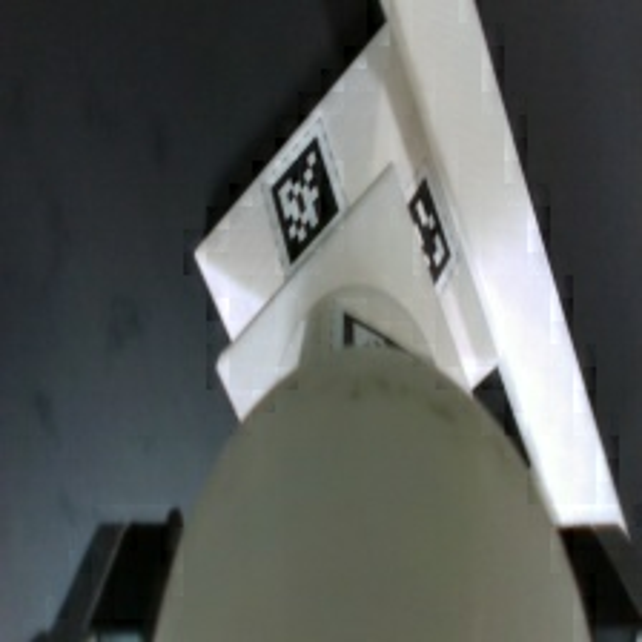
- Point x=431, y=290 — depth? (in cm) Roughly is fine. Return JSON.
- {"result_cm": 12}
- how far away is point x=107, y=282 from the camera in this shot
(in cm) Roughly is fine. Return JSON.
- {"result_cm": 18}
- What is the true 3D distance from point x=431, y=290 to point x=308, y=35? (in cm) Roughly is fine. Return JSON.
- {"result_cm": 8}
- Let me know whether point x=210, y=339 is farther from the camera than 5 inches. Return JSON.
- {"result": true}
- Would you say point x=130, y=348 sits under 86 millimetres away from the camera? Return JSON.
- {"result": false}
